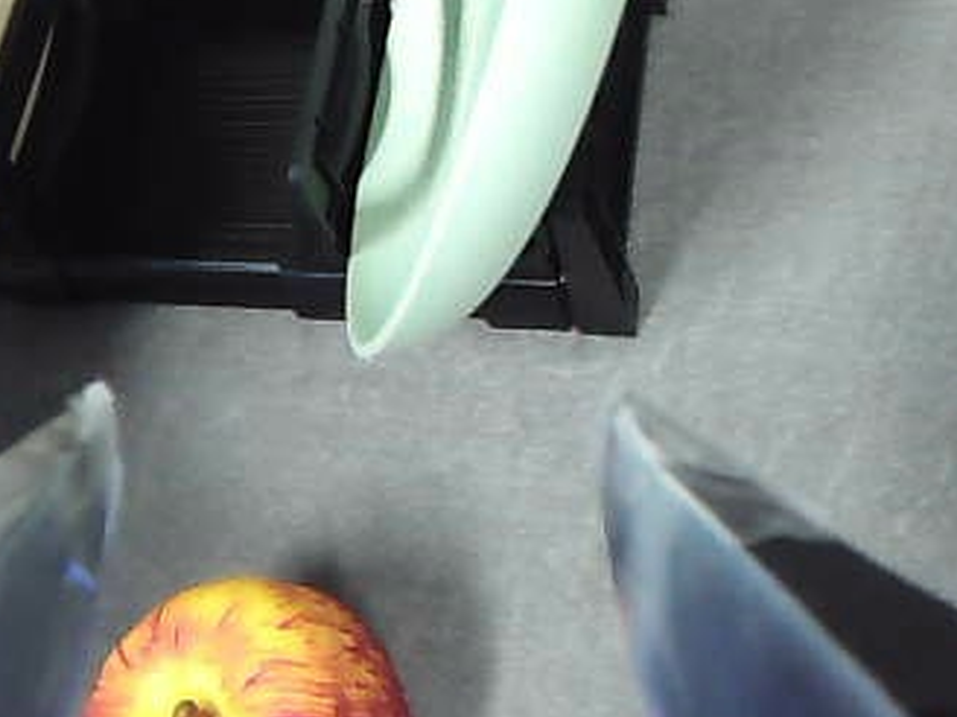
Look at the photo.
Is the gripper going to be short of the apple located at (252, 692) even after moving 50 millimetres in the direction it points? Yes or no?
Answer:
Yes
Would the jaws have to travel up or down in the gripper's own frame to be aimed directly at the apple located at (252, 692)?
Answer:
Down
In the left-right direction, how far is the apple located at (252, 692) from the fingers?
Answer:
23 millimetres left
